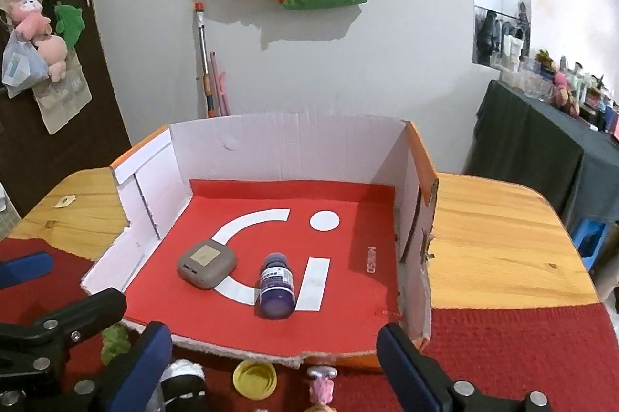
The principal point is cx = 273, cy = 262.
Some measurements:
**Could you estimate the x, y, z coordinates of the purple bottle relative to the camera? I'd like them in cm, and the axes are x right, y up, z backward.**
[0.5, -3.8, -22.2]

